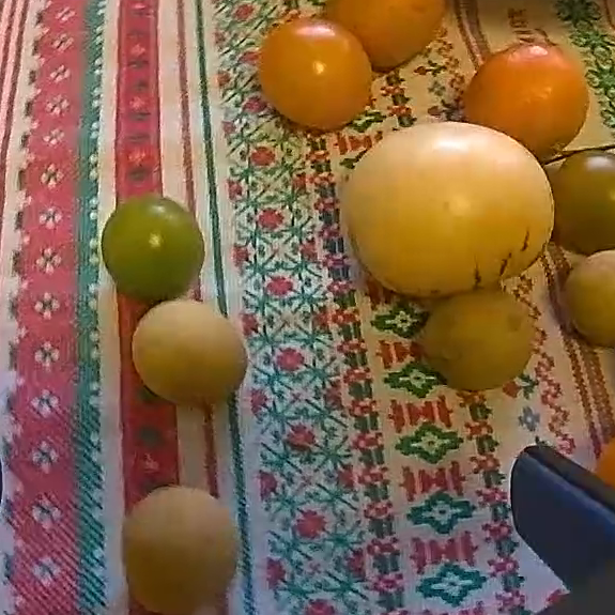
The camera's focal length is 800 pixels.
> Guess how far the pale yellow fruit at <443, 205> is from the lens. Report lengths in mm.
183 mm
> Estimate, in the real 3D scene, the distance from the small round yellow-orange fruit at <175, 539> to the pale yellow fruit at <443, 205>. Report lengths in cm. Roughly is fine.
10 cm
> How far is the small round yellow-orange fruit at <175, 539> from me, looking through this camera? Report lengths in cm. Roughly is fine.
16 cm
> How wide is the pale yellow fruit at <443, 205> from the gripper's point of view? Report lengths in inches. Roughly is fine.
2 in
